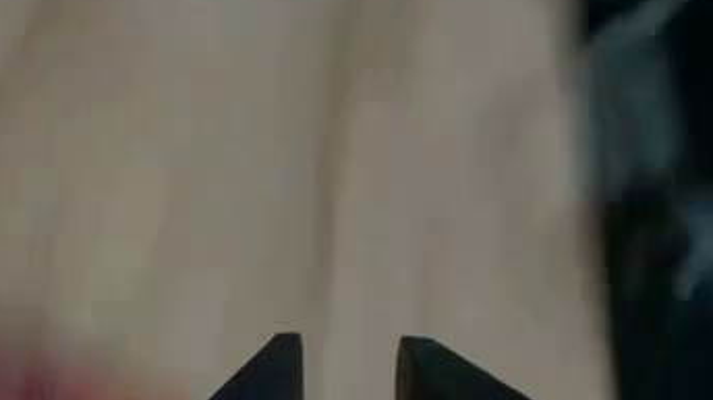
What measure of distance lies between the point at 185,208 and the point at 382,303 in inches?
4.13

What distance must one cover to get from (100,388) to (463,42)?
1.173 feet

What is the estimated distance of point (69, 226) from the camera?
215mm

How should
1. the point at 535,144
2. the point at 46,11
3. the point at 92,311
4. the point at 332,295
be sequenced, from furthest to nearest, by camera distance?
the point at 535,144
the point at 332,295
the point at 46,11
the point at 92,311

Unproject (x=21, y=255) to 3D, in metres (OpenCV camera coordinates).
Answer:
(-0.105, 0.017, 0.200)

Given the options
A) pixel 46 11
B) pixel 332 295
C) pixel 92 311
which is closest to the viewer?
pixel 92 311

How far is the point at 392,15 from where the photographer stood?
0.425 meters

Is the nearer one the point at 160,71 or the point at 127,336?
the point at 127,336

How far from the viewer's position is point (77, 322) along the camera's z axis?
0.668ft

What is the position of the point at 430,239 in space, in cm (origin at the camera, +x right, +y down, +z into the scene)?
(3.7, 2.1, 35.4)

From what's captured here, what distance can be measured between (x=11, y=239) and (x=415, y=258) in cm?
19.6

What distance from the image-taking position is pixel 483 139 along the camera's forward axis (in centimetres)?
43.7

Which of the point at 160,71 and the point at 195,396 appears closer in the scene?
the point at 195,396

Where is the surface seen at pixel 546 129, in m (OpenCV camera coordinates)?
(0.136, -0.050, 0.508)

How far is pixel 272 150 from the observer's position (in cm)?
29.9

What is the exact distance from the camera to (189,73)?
28.4 centimetres

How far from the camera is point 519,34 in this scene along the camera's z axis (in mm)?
552

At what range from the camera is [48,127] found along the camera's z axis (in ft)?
0.742

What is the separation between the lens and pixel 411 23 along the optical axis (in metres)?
0.438

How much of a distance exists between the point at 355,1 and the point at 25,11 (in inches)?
8.16

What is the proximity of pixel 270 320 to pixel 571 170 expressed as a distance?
320 mm

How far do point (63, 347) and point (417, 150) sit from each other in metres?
0.233

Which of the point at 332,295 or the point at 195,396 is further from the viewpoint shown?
the point at 332,295
